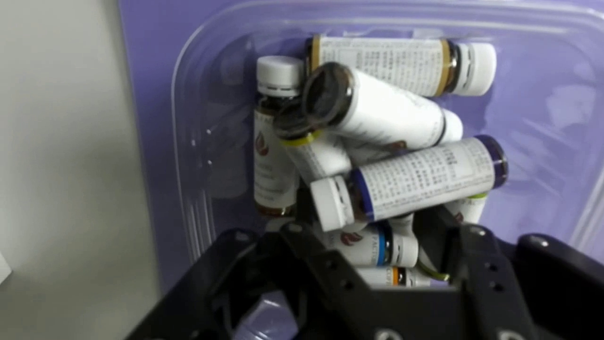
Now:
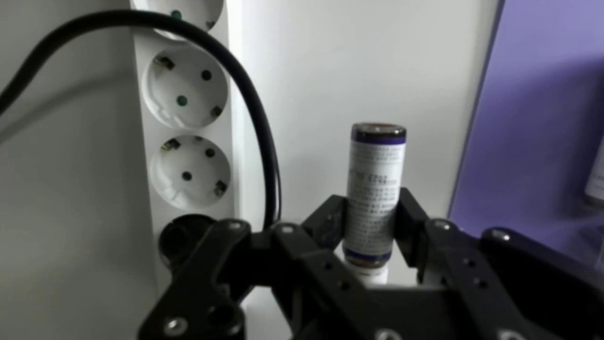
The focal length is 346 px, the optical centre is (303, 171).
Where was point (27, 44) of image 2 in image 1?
out of view
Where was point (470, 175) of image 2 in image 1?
[155, 169]
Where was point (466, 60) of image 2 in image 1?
[107, 55]
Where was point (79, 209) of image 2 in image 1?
out of view
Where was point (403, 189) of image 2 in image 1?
moved
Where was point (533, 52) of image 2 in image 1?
[170, 46]
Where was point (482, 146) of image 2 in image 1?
[155, 142]
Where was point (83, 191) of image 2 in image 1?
out of view
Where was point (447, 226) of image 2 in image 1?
on the gripper
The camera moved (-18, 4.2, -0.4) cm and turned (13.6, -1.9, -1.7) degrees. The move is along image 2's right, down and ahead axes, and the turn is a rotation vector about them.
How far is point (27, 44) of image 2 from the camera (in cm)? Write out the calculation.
Same point in image 1: out of view, so can't triangulate
Depth ≈ 21.1 cm
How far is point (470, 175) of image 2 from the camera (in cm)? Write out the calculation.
Same point in image 1: (155, 169)
Lens distortion: small
Without the rotation = (155, 169) rotated by (-13.6, 1.9, 1.7) degrees = (164, 248)
Shift in x = 164 − 470 = -306 px
Pixels from centre = 164 − 303 = -139 px
Depth = (focal length × move right − pixels from centre × move ahead) / shift = (346 × (-18) − (-139) × (-0.4)) / (-306) = (-6228 − 55.6) / (-306) = -6283.6 / (-306) = 20.5 cm
